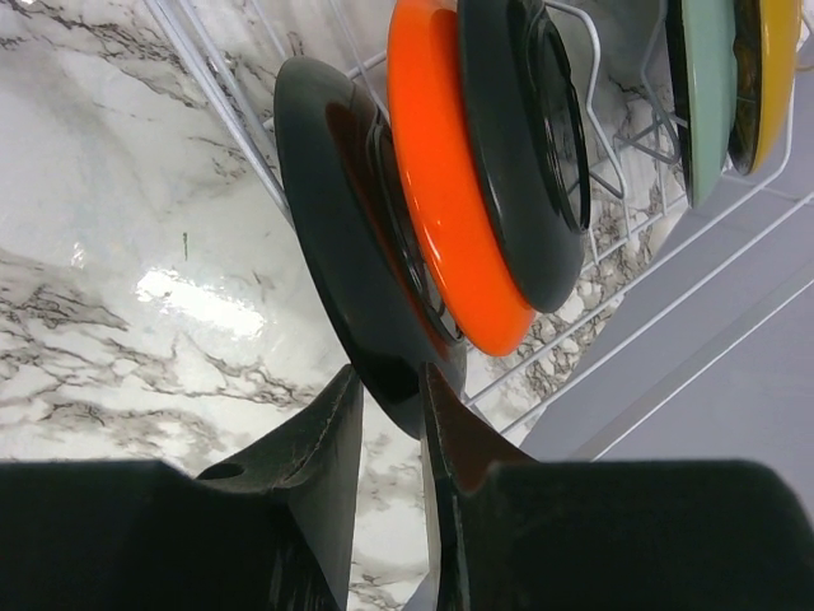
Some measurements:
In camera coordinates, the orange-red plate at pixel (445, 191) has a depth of 151 mm.
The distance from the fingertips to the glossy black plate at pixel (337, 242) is 42 mm.
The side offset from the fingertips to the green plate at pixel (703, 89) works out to 116 mm to the right.
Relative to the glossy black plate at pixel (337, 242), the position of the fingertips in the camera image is lower.
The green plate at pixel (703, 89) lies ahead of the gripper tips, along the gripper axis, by 98 mm.
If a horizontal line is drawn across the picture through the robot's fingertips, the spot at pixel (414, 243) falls above it.
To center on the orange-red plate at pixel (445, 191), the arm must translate right.
